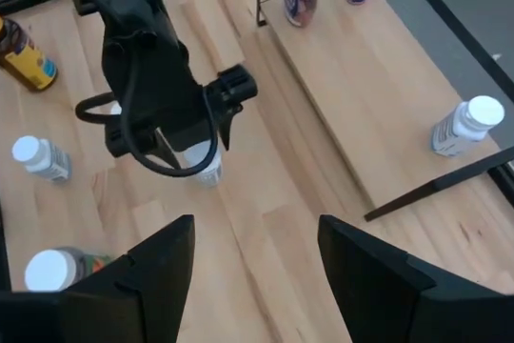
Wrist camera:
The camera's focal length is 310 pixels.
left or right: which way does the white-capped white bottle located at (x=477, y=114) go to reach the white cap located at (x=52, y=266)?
left
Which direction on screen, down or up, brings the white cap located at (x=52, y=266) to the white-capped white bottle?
up
